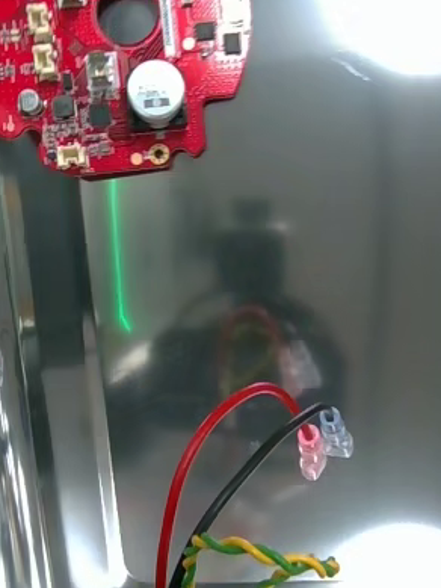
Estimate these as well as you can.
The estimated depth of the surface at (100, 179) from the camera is nineteen centimetres.
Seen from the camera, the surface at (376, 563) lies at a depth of twenty centimetres.
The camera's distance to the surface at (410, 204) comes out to nineteen centimetres.
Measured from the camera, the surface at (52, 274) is twenty centimetres away.
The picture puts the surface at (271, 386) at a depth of twenty centimetres.
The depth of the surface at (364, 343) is nineteen centimetres.
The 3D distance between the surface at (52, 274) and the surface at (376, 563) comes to fifteen centimetres.
